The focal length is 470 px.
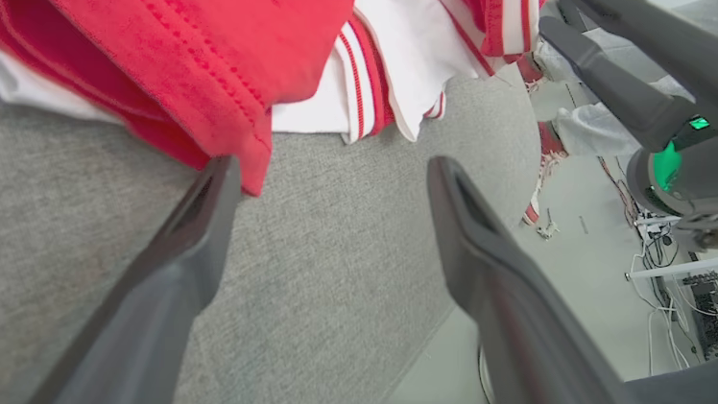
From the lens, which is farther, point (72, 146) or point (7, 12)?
point (72, 146)

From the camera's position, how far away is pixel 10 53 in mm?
77

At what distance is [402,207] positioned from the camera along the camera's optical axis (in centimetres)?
21.0

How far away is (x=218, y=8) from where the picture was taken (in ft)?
0.301

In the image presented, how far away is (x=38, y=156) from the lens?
0.088 metres

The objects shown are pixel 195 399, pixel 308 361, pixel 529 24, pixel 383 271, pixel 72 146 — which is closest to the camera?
pixel 72 146

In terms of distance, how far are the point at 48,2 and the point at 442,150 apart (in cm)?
20.7

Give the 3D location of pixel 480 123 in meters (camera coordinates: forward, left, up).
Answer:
(0.315, -0.080, 0.053)

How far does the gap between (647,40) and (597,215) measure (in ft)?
6.782

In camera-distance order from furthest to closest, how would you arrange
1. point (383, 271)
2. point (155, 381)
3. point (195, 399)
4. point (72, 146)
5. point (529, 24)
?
point (529, 24)
point (383, 271)
point (195, 399)
point (72, 146)
point (155, 381)

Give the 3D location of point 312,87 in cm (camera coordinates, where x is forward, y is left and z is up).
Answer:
(12.6, 1.3, 3.2)

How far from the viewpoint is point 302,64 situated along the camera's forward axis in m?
0.117

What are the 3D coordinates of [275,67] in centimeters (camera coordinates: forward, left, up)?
(10.5, 1.9, 3.1)

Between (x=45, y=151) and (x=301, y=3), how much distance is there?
71 mm

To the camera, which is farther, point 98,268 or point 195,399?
point 195,399

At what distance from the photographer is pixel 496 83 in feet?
1.188

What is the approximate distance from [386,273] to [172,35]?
135 mm

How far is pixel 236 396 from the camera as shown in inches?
5.07

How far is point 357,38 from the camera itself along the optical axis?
169 mm

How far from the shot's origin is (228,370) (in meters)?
0.126

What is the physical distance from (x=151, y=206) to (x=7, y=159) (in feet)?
0.106

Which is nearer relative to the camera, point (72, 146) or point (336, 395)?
point (72, 146)

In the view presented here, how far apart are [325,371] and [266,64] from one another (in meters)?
0.105
